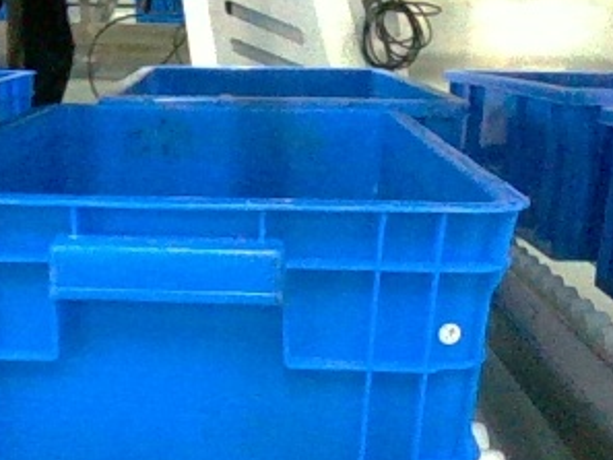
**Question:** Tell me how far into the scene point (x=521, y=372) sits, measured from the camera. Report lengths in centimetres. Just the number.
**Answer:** 66

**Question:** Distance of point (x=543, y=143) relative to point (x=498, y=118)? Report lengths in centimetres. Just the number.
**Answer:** 10

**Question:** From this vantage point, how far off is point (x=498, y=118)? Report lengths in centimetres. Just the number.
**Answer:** 99

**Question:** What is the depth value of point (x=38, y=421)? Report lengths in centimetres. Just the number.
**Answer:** 40

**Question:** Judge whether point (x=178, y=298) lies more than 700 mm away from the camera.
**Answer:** no

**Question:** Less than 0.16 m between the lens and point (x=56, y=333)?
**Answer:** no

